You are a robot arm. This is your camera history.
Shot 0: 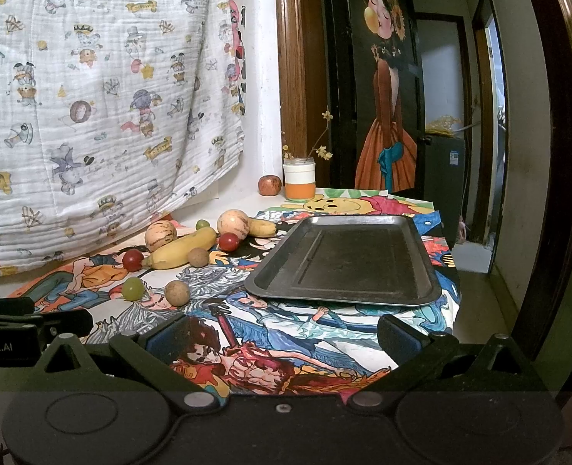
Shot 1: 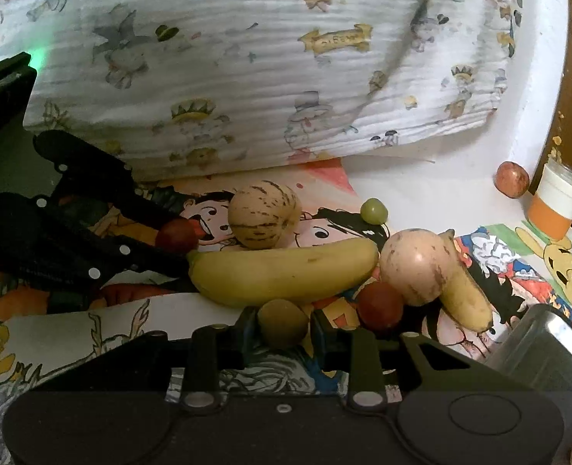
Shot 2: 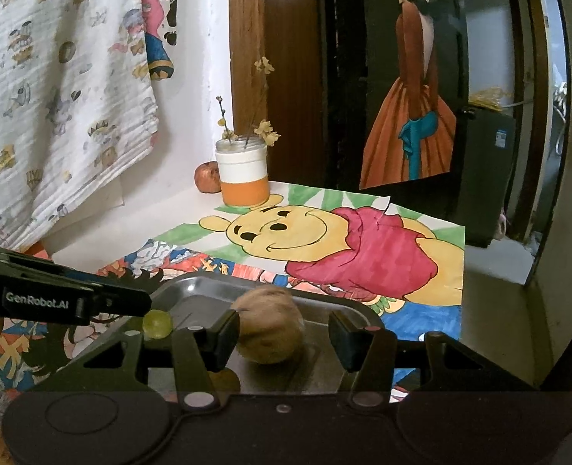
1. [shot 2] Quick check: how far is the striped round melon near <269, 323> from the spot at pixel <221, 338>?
53 millimetres
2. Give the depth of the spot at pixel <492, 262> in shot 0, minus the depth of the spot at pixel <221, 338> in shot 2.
1423 millimetres
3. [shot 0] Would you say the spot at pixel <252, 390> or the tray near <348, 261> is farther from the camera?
The tray near <348, 261>
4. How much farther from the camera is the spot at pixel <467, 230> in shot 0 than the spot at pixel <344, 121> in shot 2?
1506 millimetres
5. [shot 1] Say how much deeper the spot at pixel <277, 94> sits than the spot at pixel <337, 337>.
130 millimetres
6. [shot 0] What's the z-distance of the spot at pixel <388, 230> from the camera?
469 millimetres
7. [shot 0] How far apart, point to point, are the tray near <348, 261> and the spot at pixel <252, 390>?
236 millimetres
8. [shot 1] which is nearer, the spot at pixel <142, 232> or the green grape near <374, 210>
The spot at pixel <142, 232>
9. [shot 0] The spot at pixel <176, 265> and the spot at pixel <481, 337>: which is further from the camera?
The spot at pixel <481, 337>
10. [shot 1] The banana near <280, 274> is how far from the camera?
167 millimetres
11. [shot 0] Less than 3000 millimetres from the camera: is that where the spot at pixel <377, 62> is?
Yep
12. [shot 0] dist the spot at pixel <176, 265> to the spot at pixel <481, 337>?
1366 millimetres
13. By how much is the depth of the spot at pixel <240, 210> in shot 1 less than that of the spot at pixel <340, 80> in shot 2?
446 millimetres
